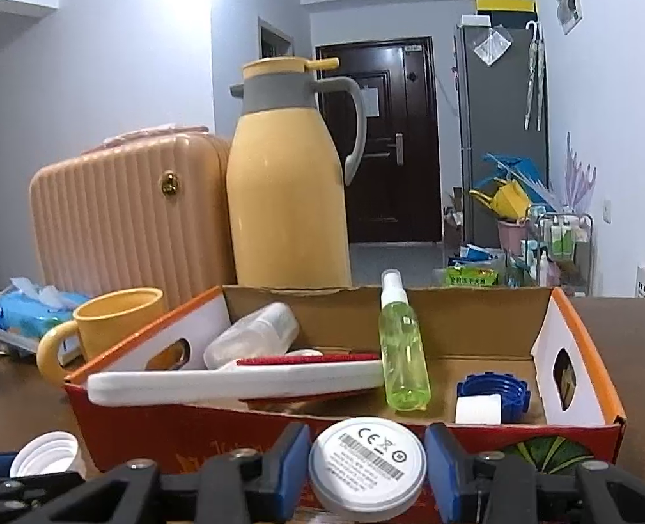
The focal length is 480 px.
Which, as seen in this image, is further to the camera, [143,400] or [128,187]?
[128,187]

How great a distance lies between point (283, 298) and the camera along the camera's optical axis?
461 millimetres

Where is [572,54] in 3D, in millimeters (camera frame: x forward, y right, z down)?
(1933, 1172, -1053)

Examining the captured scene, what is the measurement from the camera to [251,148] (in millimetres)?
522

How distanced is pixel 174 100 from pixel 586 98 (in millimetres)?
2311

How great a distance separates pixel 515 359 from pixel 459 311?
2.73 inches

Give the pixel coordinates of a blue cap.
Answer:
(495,388)

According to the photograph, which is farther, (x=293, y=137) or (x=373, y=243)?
(x=373, y=243)

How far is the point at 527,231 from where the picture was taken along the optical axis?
7.283 ft

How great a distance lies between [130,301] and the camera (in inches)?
18.99

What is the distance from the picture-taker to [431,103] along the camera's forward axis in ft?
14.516

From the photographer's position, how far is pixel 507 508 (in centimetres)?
6.8

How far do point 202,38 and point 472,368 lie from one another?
283.7 cm

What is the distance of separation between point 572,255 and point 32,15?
3.985 metres

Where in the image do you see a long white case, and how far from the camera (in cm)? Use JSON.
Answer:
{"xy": [237, 382], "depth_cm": 26.4}

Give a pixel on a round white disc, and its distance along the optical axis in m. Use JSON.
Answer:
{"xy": [369, 471], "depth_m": 0.123}

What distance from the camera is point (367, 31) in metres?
4.419

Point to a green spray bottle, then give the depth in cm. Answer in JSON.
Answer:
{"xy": [403, 356], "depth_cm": 34.2}

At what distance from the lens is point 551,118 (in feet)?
8.361

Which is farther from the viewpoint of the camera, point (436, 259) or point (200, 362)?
point (436, 259)

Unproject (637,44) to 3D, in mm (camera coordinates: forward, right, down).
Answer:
(1172, 978, -745)
